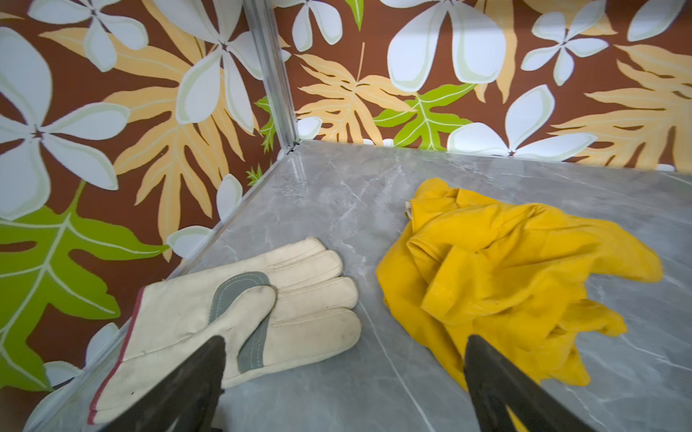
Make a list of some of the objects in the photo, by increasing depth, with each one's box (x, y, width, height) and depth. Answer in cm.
- yellow cloth: [377, 179, 286, 211], 20.6 cm
- white work glove: [89, 237, 272, 187], 26.2 cm

